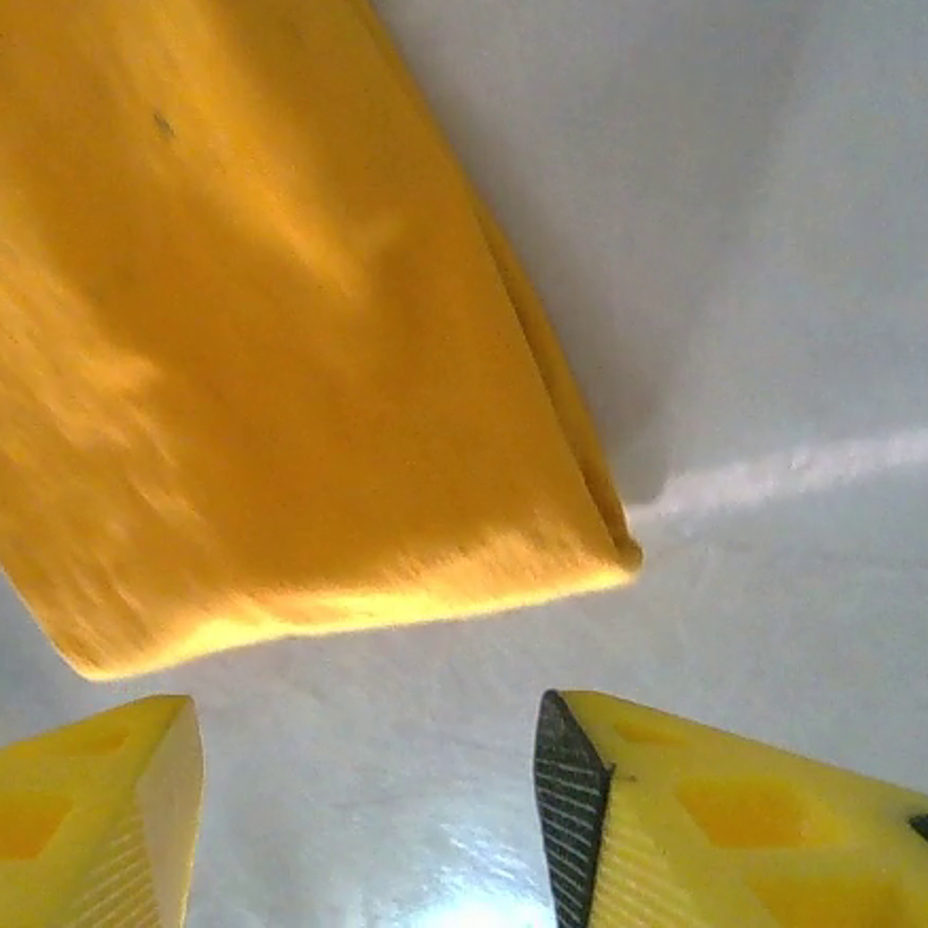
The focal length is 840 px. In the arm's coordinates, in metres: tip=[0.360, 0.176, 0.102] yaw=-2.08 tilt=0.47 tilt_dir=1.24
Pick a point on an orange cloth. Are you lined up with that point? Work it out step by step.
Orange cloth: at (106, 181)
Where the gripper would land: (542, 438)
Gap right in the picture ≈ -0.092 m
Gap up in the picture ≈ 0.036 m
Picture right, in the arm's axes = (cos(yaw), sin(yaw)) = (cos(-2.08), sin(-2.08)) = (-0.487, -0.873)
Picture up, in the arm's axes = (-sin(yaw), cos(yaw)) = (0.873, -0.487)
Move = gap right · picture right + gap up · picture up = -0.092 · (-0.487, -0.873) + 0.036 · (0.873, -0.487) = (0.076, 0.063) m
New position = tip + move = (0.360, 0.176) + (0.076, 0.063) = (0.436, 0.239) m
Length of the move = √(0.076² + 0.063²) = 0.099 m
Lined up (within 0.02 m)? 0.099 ≥ 0.02, so no
